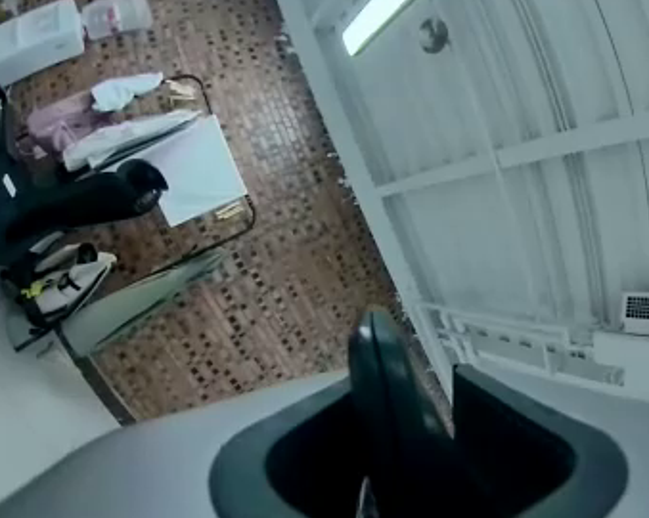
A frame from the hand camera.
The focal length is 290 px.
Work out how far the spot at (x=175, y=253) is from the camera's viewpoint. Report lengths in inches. I'd estimate 79.6 in.
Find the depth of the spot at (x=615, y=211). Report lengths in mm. It's 1086 mm away.
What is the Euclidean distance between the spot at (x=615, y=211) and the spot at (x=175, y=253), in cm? About 280.5 cm, straight-line.
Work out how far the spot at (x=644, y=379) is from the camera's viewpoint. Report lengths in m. About 1.044 m from the camera.
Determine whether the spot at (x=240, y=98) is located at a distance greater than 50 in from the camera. Yes.
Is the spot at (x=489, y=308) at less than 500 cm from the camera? Yes.
